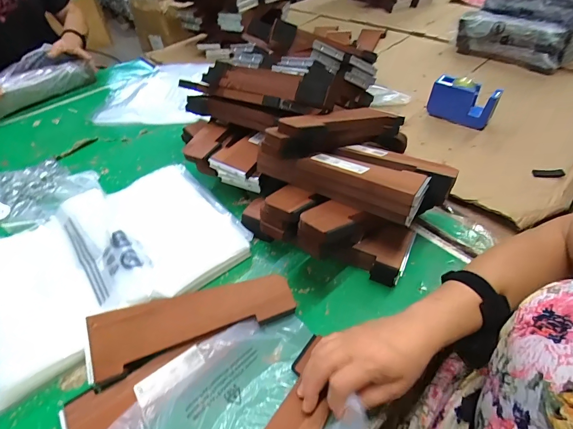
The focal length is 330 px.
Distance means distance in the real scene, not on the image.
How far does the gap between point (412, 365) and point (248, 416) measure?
0.188 meters

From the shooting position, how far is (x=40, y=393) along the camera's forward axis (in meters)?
0.395

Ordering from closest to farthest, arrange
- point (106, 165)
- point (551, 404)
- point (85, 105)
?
point (551, 404) → point (106, 165) → point (85, 105)

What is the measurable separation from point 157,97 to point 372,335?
0.843m

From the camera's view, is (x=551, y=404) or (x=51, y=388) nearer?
(x=551, y=404)

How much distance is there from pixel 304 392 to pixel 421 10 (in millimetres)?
1377

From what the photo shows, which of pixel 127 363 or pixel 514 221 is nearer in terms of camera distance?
pixel 127 363

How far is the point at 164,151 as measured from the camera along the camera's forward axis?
0.736 m

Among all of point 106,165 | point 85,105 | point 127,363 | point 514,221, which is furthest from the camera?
point 85,105

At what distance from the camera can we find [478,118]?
69.6cm

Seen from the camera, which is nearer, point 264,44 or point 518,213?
point 518,213

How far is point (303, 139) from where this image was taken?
0.450 metres

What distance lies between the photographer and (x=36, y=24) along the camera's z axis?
3.526 feet

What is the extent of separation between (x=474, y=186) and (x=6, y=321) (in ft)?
2.432

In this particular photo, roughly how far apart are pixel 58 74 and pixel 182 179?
0.574 metres

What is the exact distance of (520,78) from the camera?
2.796 ft

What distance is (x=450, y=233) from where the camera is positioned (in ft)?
1.762

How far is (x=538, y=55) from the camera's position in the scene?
33.98 inches

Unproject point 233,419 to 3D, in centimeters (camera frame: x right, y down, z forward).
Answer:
(-5.9, 22.8, 36.9)

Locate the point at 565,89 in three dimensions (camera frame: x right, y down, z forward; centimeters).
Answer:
(70.2, -31.4, 83.4)

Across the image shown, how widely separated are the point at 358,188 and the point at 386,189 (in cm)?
3.7

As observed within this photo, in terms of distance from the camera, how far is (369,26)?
1.110 meters

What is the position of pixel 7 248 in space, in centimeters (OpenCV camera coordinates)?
(-44.3, 5.4, 52.8)
